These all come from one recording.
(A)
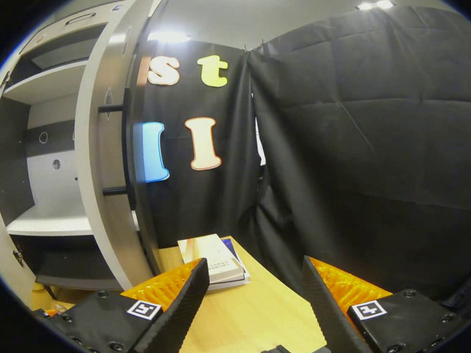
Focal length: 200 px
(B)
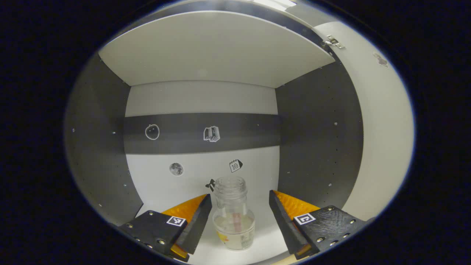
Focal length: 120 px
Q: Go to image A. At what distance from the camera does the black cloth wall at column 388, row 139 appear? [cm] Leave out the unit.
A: 45.7
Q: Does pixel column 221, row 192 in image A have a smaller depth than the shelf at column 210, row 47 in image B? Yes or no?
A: no
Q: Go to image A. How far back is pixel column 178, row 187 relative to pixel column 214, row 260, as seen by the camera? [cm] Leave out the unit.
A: 32.9
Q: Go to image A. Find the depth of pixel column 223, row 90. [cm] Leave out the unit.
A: 106.1
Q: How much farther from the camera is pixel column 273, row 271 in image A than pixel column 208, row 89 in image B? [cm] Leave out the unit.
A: 69.3
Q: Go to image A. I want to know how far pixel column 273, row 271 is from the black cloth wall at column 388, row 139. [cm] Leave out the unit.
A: 100.0
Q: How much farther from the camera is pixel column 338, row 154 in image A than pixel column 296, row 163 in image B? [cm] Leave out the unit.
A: 31.5
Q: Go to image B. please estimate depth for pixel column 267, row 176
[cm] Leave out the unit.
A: 36.4
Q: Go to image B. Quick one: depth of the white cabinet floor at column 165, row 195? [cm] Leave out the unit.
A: 25.2
